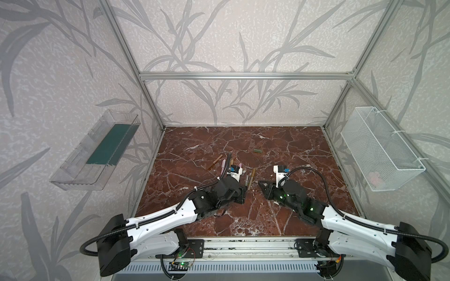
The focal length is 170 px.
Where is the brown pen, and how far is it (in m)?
(220, 156), 1.071 m
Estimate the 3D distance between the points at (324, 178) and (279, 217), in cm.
36.1
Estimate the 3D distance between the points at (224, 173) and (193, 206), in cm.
13.7
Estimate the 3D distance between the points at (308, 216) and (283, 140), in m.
0.637
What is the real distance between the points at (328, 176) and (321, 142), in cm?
26.4
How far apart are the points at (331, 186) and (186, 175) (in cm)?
81.2
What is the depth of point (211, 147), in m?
1.119
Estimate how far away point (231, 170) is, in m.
0.675
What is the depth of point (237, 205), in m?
0.881
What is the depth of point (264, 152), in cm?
109.9
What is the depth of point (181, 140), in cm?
115.8
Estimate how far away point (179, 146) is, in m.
1.128
